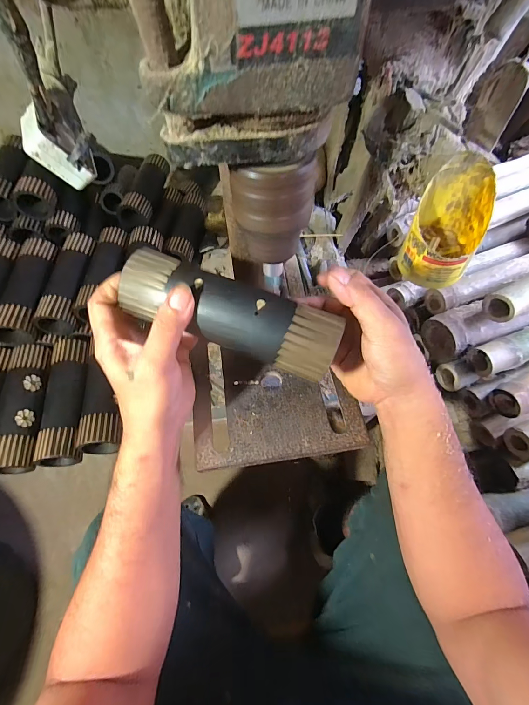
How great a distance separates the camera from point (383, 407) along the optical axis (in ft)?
0.93

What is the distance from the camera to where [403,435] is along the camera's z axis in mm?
279

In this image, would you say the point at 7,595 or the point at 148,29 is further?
the point at 7,595

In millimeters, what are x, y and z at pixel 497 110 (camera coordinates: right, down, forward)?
(338, -351, 466)

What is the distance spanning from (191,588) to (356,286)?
42.1cm

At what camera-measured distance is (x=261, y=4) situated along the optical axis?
8.7 cm

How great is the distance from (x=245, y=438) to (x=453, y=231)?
430mm

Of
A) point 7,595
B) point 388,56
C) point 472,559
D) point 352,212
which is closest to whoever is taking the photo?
point 472,559

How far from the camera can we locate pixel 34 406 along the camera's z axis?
17.60 inches

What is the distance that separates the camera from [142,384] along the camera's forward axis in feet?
0.79

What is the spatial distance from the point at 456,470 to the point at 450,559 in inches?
3.11

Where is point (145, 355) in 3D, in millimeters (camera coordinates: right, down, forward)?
(-88, 3, 237)

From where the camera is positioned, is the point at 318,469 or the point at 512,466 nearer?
the point at 512,466

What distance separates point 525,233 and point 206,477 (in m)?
0.97

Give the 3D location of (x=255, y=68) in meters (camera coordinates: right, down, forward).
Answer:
(-0.003, -0.087, 0.098)

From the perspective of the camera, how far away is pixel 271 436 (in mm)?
298

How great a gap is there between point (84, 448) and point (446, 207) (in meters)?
0.59

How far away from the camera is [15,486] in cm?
89.8

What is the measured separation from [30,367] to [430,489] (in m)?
0.54

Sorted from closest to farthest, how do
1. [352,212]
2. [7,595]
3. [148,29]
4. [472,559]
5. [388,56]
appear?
[148,29], [472,559], [388,56], [352,212], [7,595]

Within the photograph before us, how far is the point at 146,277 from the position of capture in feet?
0.83

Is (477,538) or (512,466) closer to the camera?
(477,538)

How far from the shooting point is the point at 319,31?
0.307ft
